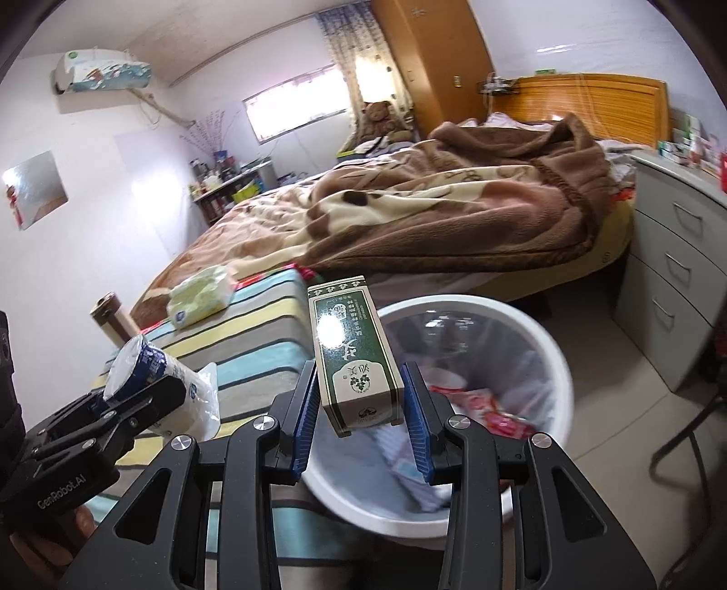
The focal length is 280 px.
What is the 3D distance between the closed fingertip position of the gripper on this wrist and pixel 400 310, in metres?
0.189

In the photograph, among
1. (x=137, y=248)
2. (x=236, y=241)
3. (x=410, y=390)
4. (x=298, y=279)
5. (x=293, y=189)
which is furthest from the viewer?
(x=137, y=248)

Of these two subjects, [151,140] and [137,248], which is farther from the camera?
[151,140]

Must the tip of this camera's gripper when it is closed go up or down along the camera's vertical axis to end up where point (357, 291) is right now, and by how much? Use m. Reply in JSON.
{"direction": "up", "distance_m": 0.041}

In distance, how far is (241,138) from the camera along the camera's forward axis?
7.512 feet

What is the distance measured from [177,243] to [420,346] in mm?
2235

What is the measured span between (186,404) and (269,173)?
8.776 ft

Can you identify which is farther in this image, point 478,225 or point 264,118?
point 264,118

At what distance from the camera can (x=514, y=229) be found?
505 mm

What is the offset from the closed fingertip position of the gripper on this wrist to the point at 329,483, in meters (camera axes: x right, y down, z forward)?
(-0.022, 0.100, 0.047)

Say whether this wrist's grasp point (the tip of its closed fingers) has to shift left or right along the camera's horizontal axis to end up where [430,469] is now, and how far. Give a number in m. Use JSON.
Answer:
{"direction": "right", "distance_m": 0.020}

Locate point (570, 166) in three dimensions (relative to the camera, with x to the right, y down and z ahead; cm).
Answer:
(55.0, -34.5, 50.0)

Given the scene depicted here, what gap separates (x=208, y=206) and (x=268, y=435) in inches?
109.52

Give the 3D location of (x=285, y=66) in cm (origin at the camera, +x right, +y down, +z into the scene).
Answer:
(-68.1, -224.8, 191.5)

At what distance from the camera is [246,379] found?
0.306 metres

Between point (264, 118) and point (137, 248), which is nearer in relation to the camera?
point (137, 248)

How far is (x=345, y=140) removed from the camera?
2.393m

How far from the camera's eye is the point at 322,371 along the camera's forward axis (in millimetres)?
106

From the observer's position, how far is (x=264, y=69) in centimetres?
190.0

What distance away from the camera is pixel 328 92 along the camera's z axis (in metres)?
2.123

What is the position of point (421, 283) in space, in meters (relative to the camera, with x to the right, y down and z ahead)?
(0.129, -0.033, 0.544)

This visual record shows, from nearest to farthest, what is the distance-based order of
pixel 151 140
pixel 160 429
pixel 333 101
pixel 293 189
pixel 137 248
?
pixel 160 429 → pixel 293 189 → pixel 137 248 → pixel 151 140 → pixel 333 101

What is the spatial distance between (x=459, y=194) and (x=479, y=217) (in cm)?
20.7

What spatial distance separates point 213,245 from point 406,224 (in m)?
0.805

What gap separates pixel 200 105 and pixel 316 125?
1.286m

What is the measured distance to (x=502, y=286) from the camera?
54.7 cm

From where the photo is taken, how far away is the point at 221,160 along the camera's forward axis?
232.3 centimetres
